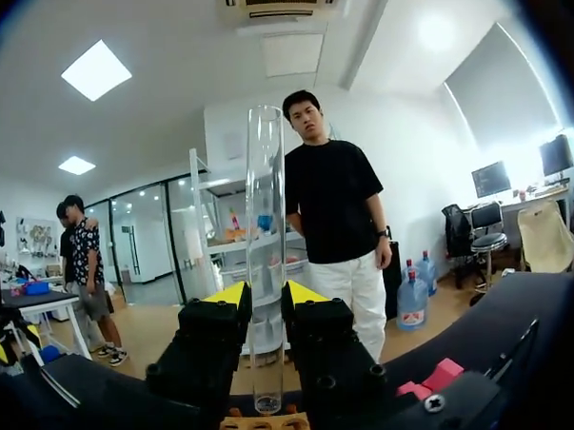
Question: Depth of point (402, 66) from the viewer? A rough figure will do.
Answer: Approx. 148 centimeters

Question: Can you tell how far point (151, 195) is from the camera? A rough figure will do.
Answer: Approx. 326 centimeters

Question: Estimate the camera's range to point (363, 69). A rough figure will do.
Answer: Approx. 164 centimeters

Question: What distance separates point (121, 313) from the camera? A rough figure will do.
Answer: Approx. 228 centimeters

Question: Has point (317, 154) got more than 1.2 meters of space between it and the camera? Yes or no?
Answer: No

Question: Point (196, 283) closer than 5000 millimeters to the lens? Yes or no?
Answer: Yes

